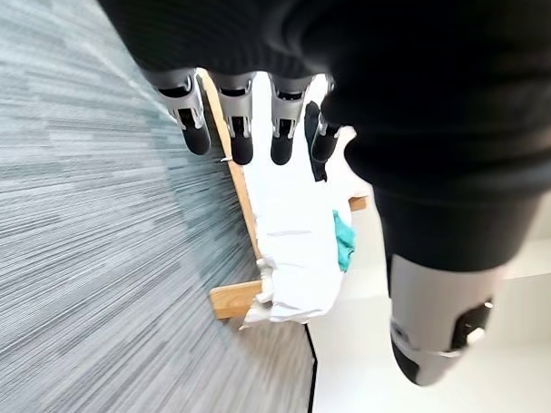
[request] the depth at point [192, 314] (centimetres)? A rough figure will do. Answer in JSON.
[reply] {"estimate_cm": 103}
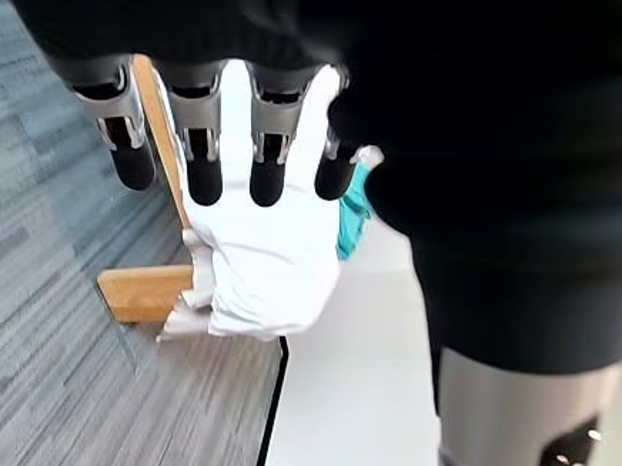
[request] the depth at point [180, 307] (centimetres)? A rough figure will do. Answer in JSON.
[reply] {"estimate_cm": 94}
